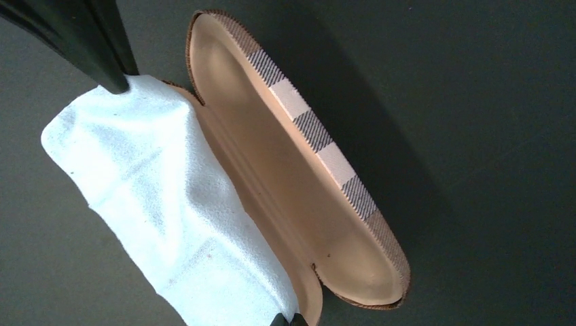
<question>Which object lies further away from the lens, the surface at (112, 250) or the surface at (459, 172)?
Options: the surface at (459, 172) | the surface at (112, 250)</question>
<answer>the surface at (112, 250)</answer>
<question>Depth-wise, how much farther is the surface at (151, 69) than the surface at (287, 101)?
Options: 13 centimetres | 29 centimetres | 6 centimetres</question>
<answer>6 centimetres</answer>
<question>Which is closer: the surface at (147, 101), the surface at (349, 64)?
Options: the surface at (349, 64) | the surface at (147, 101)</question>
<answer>the surface at (147, 101)</answer>
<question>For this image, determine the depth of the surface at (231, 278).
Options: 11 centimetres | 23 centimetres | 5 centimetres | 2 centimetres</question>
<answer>11 centimetres</answer>
